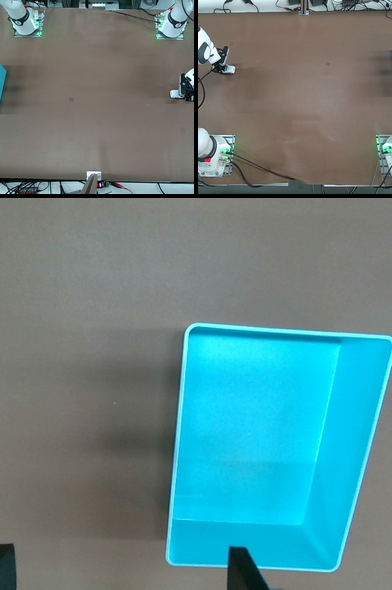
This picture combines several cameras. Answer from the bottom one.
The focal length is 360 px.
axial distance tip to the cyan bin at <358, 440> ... 11.5 inches
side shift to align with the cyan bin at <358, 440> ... Right: 11.0 inches
